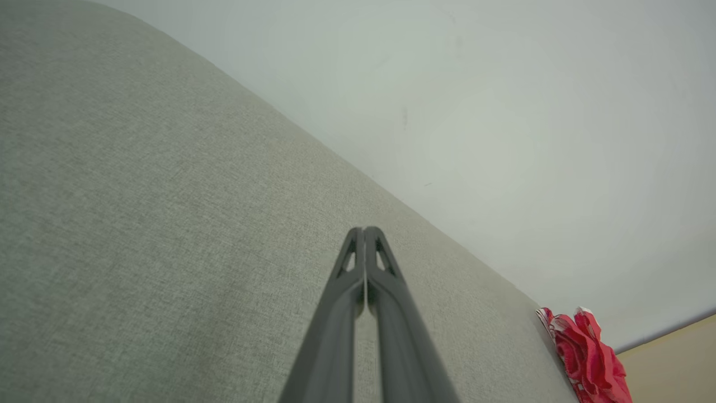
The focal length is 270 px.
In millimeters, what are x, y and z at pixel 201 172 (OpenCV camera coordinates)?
(-120, -31, 207)

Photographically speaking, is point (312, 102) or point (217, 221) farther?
point (312, 102)

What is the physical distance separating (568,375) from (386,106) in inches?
22.78

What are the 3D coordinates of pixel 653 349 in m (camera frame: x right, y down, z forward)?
(1.131, 0.526, 0.974)

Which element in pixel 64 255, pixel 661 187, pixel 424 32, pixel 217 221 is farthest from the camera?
pixel 661 187

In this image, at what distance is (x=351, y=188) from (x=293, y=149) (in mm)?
85

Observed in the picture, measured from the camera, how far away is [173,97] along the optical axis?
0.246m

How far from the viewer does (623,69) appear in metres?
0.534

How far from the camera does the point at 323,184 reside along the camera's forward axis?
31.0cm

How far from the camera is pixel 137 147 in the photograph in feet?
0.609

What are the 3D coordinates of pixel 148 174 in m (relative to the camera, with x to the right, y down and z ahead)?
(-0.140, -0.025, 0.178)

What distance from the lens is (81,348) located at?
10.9 cm

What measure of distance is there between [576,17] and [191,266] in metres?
0.722

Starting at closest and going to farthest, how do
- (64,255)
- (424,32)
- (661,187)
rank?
1. (64,255)
2. (424,32)
3. (661,187)

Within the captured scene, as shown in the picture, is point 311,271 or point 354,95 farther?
point 354,95

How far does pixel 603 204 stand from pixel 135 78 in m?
0.985

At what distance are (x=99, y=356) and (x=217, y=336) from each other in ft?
0.161

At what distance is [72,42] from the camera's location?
21.6 centimetres

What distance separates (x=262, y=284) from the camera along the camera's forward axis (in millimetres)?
179

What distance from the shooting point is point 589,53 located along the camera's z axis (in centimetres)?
52.0

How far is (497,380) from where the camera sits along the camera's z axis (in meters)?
0.282

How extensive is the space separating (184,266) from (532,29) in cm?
66.7

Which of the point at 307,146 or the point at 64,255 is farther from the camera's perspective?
the point at 307,146
